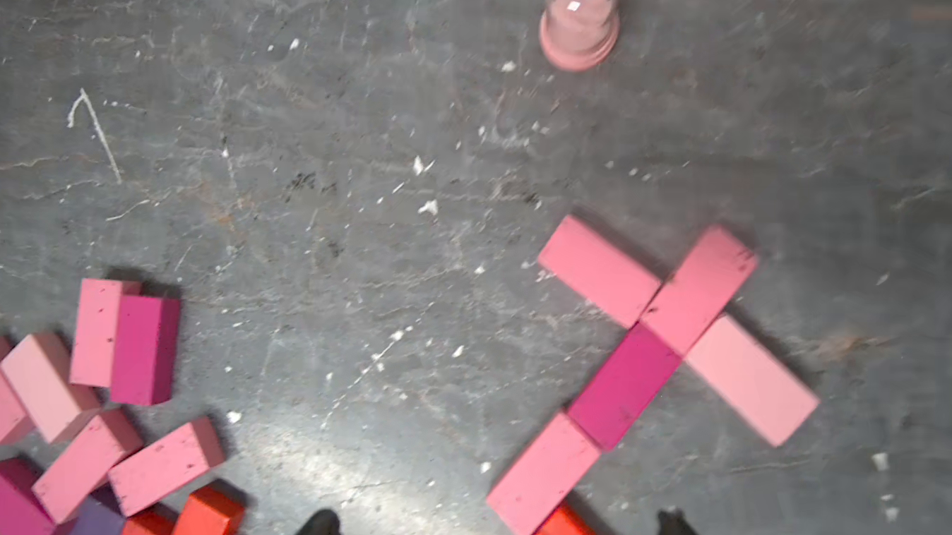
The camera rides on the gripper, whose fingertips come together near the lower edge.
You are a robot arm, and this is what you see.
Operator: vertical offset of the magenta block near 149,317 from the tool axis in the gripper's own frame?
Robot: down: 2.5 in
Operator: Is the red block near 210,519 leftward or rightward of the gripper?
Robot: left
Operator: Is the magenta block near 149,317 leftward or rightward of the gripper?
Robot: left
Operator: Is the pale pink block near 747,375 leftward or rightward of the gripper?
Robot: right
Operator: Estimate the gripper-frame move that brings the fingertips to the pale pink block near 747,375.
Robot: right: 4.6 in, down: 2.4 in and forward: 4.8 in
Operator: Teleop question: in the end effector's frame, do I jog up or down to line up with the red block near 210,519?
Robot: down
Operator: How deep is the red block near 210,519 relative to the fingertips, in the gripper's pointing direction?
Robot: 4.5 in
